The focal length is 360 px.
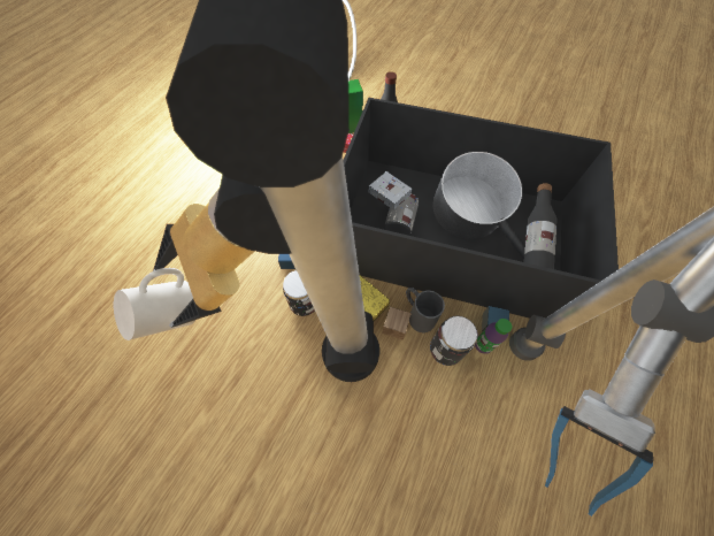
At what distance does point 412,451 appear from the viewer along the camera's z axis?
0.758 meters

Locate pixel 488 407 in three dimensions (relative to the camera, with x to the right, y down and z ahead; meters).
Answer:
(0.288, 0.306, 0.798)

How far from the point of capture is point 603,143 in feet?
2.863

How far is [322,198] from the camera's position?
0.302m

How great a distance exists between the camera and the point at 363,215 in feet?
3.405

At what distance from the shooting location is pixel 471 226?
0.900 meters

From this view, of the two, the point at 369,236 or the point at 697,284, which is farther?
the point at 369,236

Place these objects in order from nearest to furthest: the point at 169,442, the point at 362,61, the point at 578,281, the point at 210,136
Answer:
1. the point at 210,136
2. the point at 578,281
3. the point at 169,442
4. the point at 362,61

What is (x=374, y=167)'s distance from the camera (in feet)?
3.688

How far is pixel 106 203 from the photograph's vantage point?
1.062 m

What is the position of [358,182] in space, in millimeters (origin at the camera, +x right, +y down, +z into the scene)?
(4, -248, 1057)

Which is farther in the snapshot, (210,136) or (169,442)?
(169,442)

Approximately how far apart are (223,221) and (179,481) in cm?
66.0

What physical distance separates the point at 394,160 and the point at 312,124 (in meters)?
0.939

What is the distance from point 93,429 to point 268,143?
86.3cm

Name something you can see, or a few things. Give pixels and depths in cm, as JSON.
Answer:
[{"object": "can", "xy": [402, 216], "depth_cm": 94.6}, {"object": "jar", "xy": [297, 295], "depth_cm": 80.1}, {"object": "mug", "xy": [427, 307], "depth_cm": 89.7}, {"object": "bottle", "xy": [542, 230], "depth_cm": 79.6}]

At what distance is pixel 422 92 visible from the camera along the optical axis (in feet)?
4.246

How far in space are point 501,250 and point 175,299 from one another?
799 millimetres
